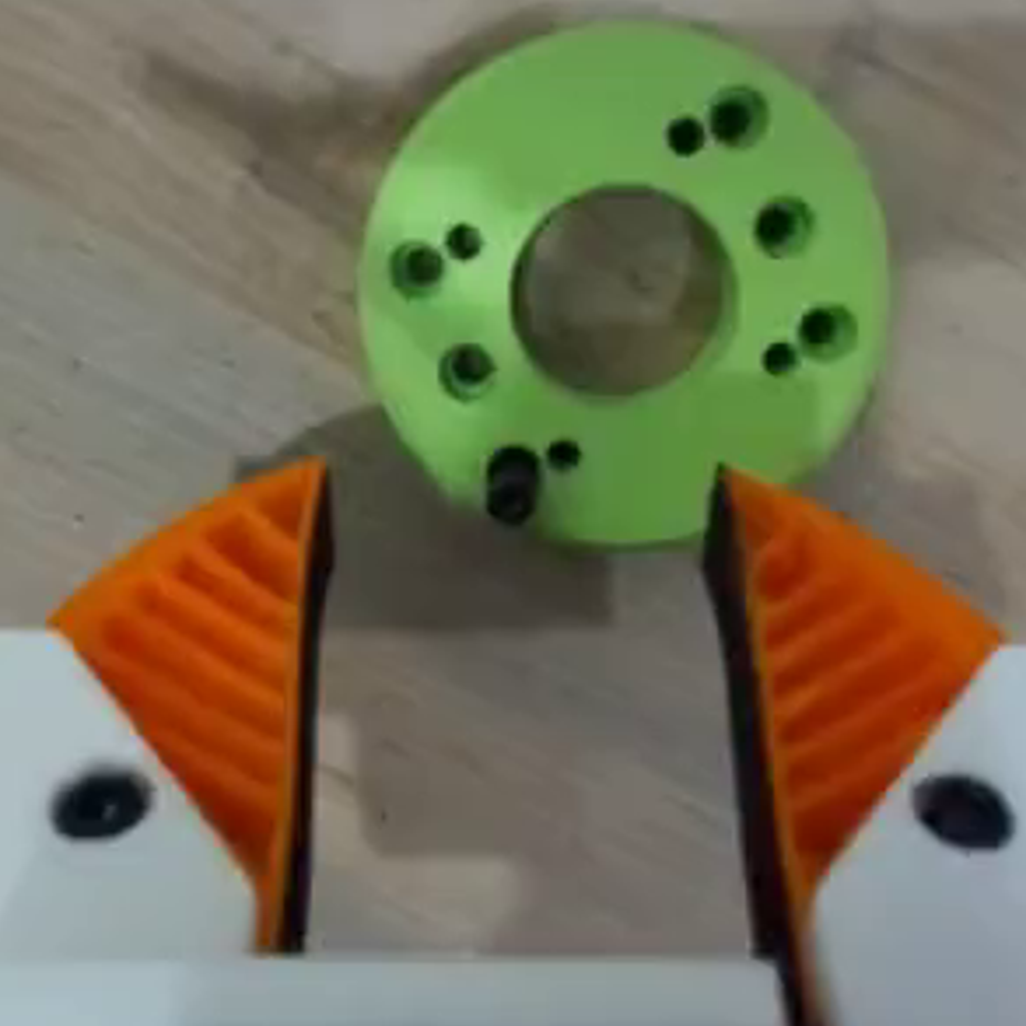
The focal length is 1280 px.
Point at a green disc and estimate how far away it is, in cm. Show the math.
Location: (639, 106)
Opposite edges: (390, 409), (856, 153)
Apparent size = sqrt((856 - 390)**2 + (409 - 153)**2) = 532 px
Actual size ~ 9.0 cm
Distance = focal length * actual size / apparent size = 1280 * 9.0 / 532 = 21.7 cm
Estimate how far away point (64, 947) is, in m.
0.103
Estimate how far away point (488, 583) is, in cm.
24.8
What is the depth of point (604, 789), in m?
0.256
